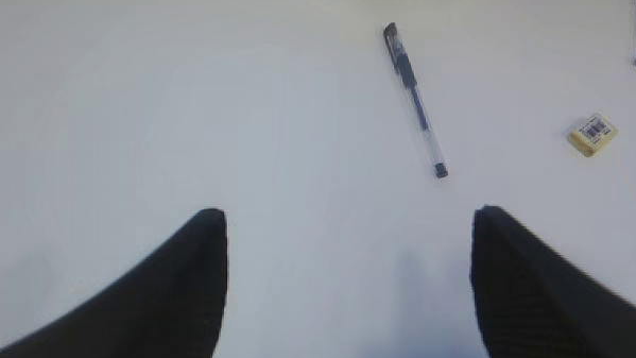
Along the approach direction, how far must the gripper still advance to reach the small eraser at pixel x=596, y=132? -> Around 10.9 in forward.
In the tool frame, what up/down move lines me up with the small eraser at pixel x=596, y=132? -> Go 3.7 in down.
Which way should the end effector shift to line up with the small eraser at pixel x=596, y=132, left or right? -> Right, I think.
